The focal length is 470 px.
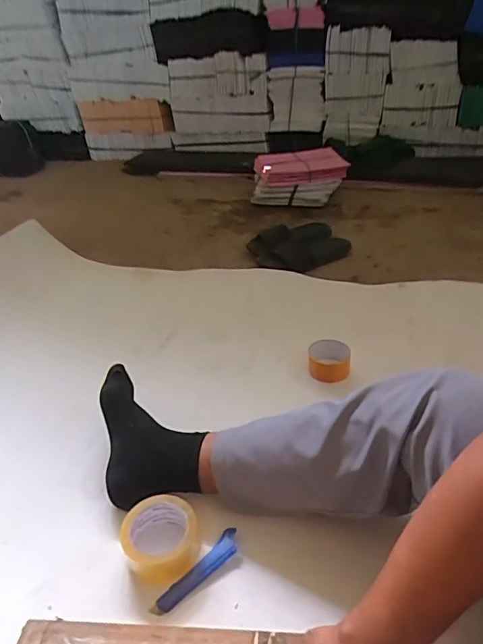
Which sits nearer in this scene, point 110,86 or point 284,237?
point 284,237

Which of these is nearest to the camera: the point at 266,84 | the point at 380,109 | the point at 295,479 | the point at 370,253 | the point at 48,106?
the point at 295,479

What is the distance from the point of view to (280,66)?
187.3 centimetres

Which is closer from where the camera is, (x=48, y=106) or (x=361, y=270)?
(x=361, y=270)

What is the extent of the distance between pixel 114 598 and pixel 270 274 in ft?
2.527

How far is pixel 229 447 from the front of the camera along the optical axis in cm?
64.9

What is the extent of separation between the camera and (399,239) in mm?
1290

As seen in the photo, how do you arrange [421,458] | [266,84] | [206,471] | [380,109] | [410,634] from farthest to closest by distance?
[266,84]
[380,109]
[206,471]
[421,458]
[410,634]

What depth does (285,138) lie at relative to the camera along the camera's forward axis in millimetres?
2041

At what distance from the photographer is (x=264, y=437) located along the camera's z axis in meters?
0.634

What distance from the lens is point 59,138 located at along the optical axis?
2.233m

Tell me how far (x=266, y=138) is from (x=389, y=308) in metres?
1.238

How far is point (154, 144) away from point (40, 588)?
1.816 meters

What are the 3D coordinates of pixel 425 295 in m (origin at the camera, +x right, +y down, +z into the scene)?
(0.405, -0.058, 1.030)

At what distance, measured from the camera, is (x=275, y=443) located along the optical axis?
2.037 feet

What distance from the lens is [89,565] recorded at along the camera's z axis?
636 millimetres

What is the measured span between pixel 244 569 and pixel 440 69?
1729mm

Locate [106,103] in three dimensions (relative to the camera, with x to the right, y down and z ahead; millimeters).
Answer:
(-580, -936, 2013)

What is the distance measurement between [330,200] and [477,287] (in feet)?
2.296

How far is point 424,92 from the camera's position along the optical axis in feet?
5.733

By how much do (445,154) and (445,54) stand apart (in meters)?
0.318

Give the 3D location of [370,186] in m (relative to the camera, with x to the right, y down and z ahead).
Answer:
(0.434, -0.455, 1.577)

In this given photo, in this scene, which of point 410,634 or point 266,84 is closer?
point 410,634
